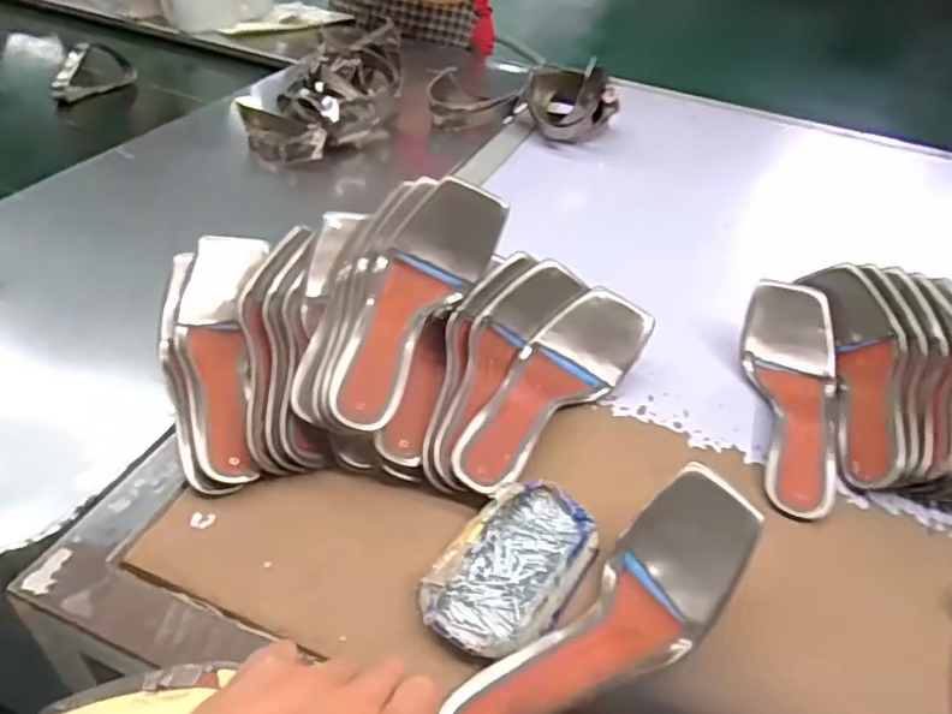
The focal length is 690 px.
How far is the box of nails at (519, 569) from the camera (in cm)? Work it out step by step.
Edge pixels: (571, 498), (449, 644)
Real size ≈ 12.3 cm
Apparent size = √((571 - 449)² + (644 - 498)²) = 190 px
Distance = focal length · real size / apparent size = 690 · 12.3 / 190 = 44.7 cm
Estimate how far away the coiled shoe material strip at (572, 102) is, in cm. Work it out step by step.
Edge pixels: (526, 101), (619, 101)
Real size ≈ 13.7 cm
Apparent size = 619 - 526 = 93 px
Distance = focal length · real size / apparent size = 690 · 13.7 / 93 = 101.6 cm
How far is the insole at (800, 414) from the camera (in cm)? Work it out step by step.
Edge pixels: (785, 282), (797, 519)
Real size ≈ 19.8 cm
Apparent size = √((797 - 785)² + (519 - 282)²) = 237 px
Distance = focal length · real size / apparent size = 690 · 19.8 / 237 = 57.6 cm
